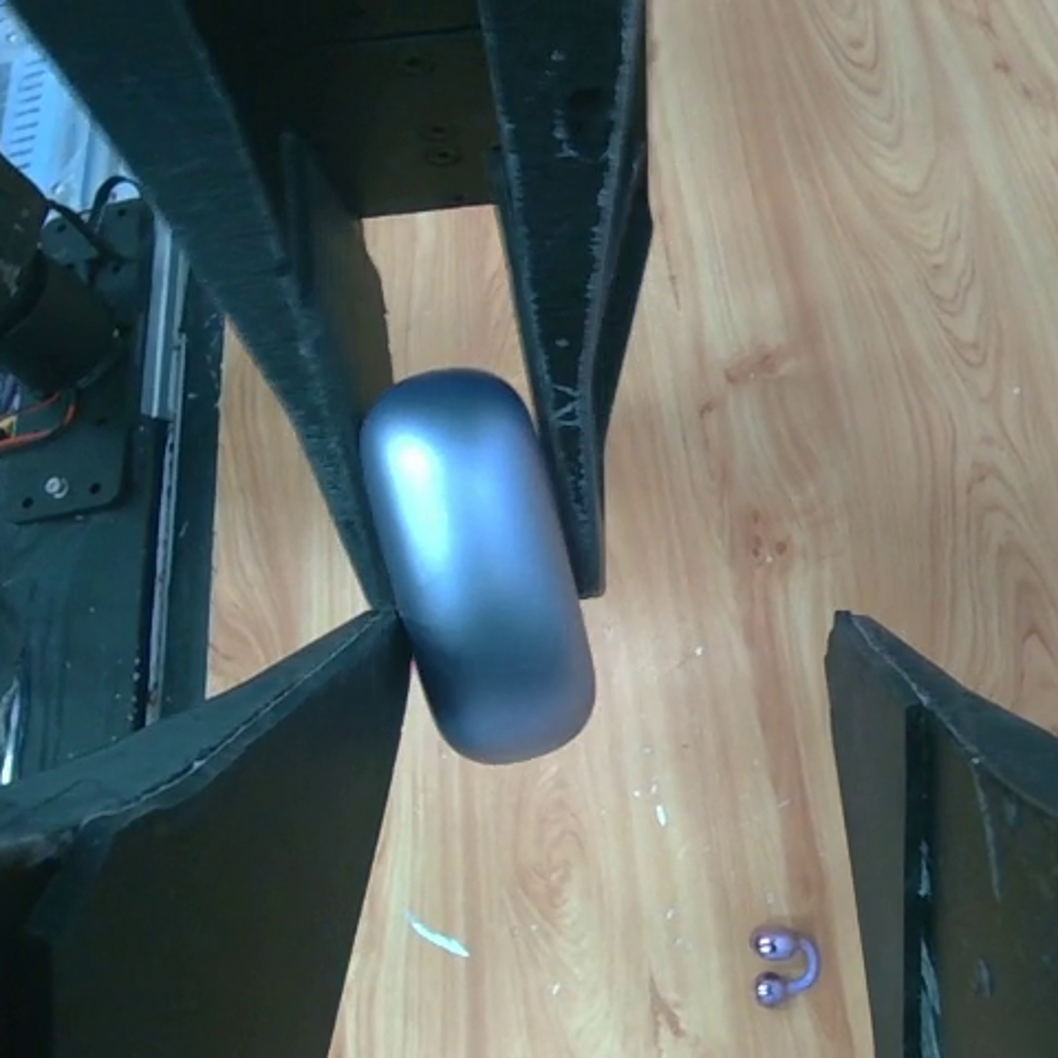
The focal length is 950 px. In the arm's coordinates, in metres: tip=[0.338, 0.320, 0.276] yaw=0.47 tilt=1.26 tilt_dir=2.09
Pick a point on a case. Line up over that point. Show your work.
Case: at (474, 563)
Where the gripper would land: (607, 638)
Offset right in the image: about -0.016 m
Offset up in the image: about 0.007 m
Image right, in the arm's axes = (cos(yaw), sin(yaw)) = (cos(0.47), sin(0.47)) = (0.892, 0.453)
Image up, in the arm's axes = (-sin(yaw), cos(yaw)) = (-0.453, 0.892)
Move = offset right * image right + offset up * image up = -0.016 * (0.892, 0.453) + 0.007 * (-0.453, 0.892) = (-0.017, -0.001) m
Goal = tip + move = (0.338, 0.320) + (-0.017, -0.001) = (0.321, 0.319) m
Distance to move = sqrt((-0.017)^2 + (-0.001)^2) = 0.017 m
Lined up already (within 0.02 m)? 0.017 < 0.02, so yes
